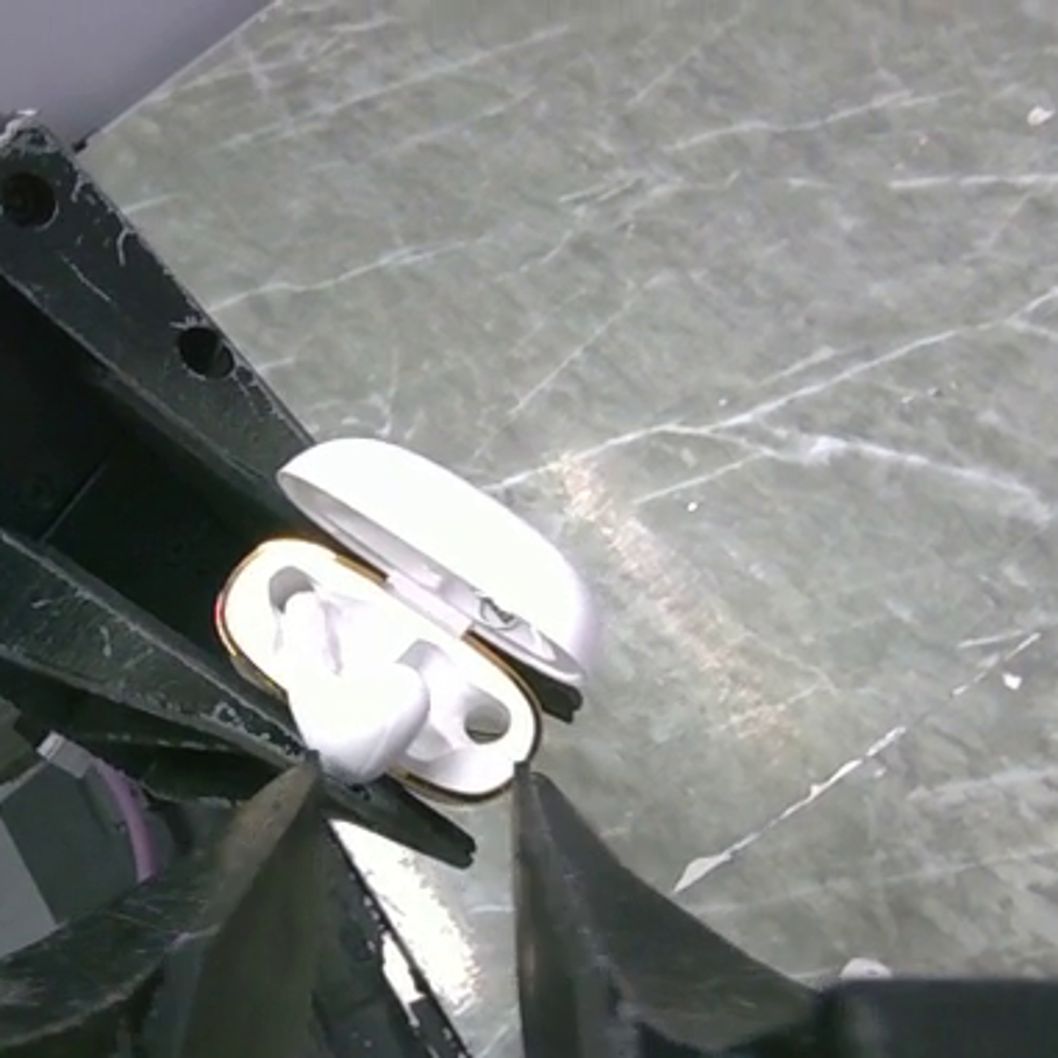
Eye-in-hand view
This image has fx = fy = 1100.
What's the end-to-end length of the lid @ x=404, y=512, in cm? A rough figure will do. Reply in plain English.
The true length of the lid @ x=404, y=512, not its pixel size, is 5 cm.
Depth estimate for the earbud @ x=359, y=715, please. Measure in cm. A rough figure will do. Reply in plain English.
From the lens, the earbud @ x=359, y=715 is about 15 cm away.
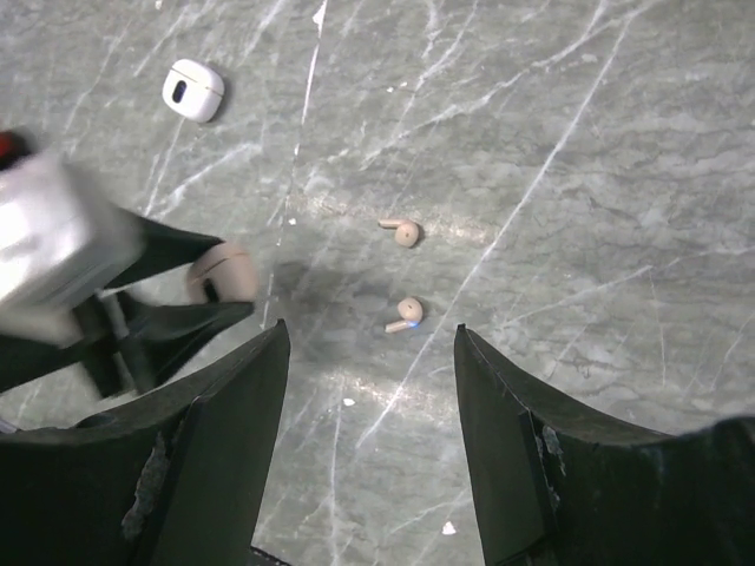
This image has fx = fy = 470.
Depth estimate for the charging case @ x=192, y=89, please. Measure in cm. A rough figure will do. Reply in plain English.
From the lens, the charging case @ x=192, y=89 is about 37 cm away.
